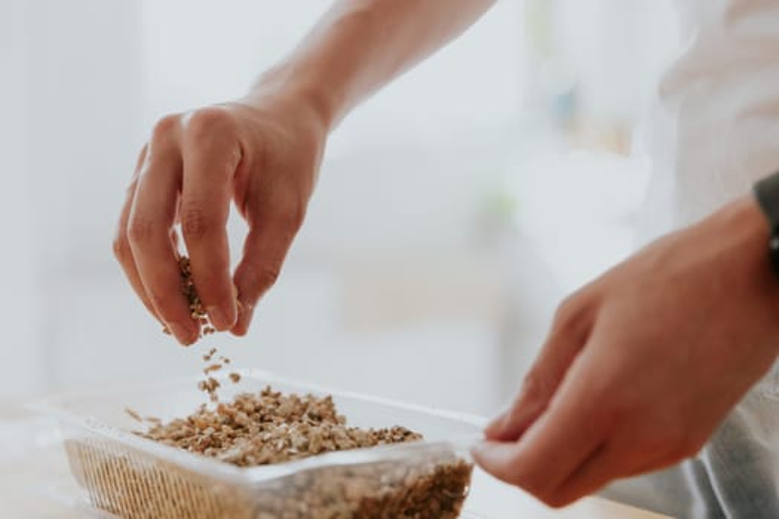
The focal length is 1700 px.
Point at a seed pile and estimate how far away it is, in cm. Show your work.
Position in the image: (270, 429)
Endpoints: (143, 435), (419, 435)
Span in pixels = 419 - 143 = 276 px
Physical span ≈ 11.5 cm
Depth = focal length * physical span / span in pixels = 1700 * 11.5 / 276 = 70.8 cm
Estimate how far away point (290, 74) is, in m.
0.793
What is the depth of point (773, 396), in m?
0.739
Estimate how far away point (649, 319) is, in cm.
56.0
